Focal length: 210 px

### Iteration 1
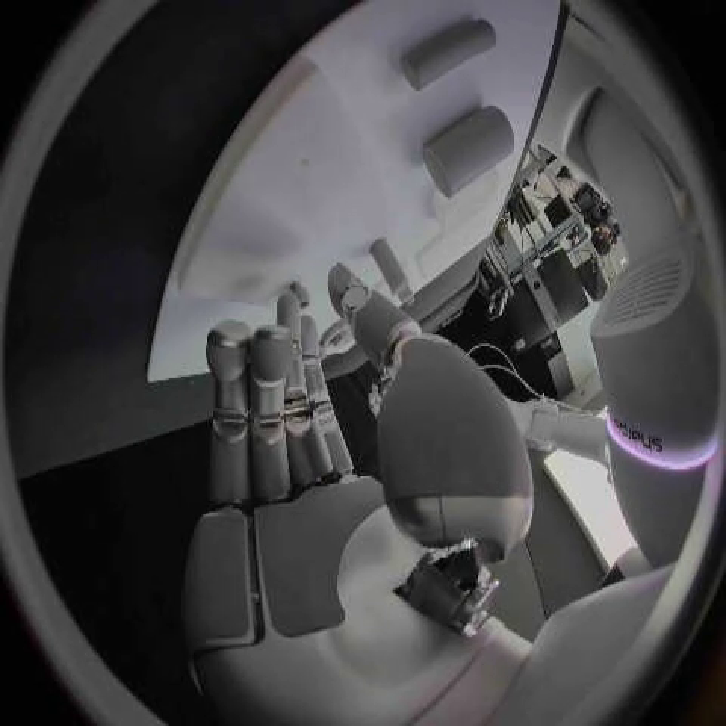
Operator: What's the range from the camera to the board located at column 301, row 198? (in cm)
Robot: Maybe 9.4 cm.
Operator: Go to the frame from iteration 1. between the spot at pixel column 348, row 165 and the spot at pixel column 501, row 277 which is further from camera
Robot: The more distant is the spot at pixel column 501, row 277.

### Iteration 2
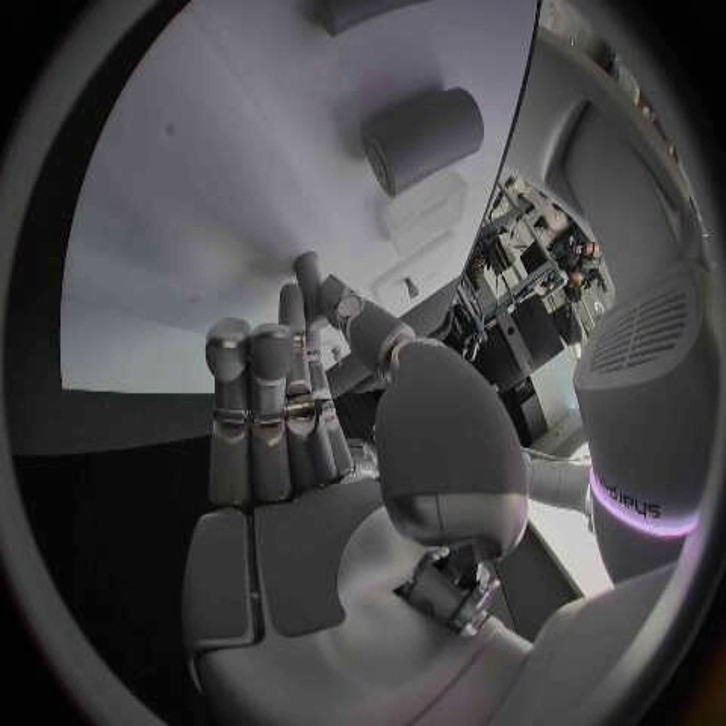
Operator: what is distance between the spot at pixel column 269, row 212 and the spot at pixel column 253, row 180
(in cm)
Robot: Straight line: 1.9 cm.

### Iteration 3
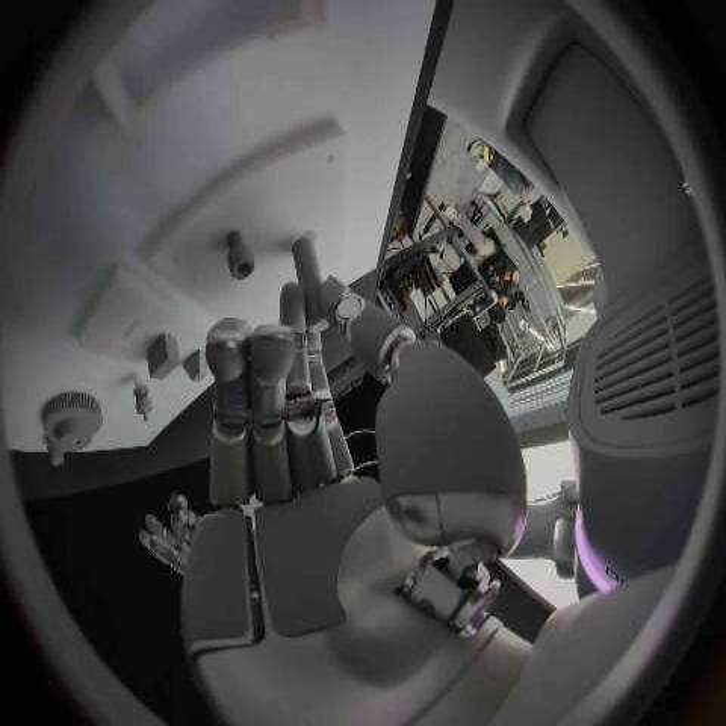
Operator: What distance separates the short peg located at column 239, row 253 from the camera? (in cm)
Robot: Maybe 8.6 cm.
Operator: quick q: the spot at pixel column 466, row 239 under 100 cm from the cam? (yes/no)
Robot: No.

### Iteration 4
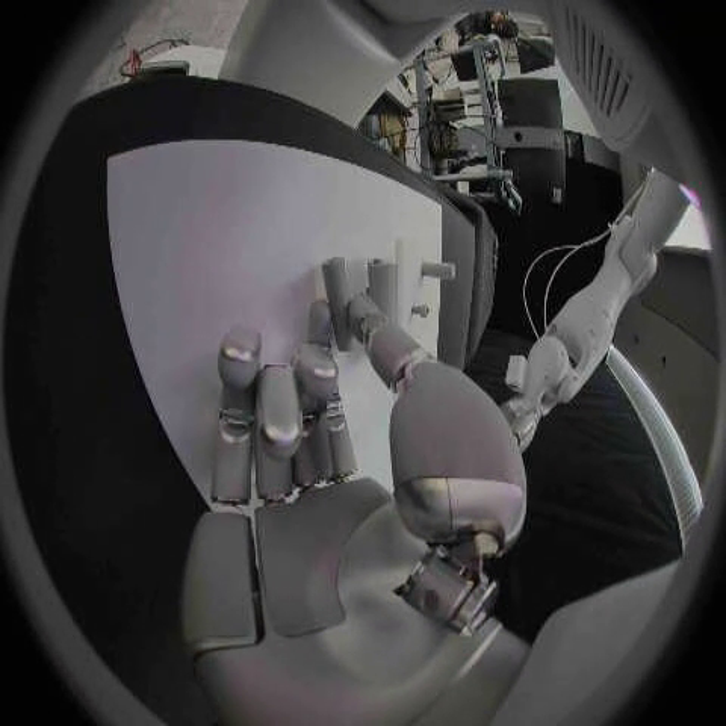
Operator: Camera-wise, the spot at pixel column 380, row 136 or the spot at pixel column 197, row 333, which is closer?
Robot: The spot at pixel column 197, row 333 is closest.
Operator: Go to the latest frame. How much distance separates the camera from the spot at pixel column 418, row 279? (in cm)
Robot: It's roughly 25.2 cm from the lens.
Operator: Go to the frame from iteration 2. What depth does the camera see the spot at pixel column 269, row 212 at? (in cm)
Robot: 9.0 cm, roughly.
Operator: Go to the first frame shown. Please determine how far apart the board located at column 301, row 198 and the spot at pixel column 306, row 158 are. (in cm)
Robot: Estimated: 2.0 cm.
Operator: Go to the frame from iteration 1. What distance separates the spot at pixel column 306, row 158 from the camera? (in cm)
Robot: It's about 7.6 cm away.
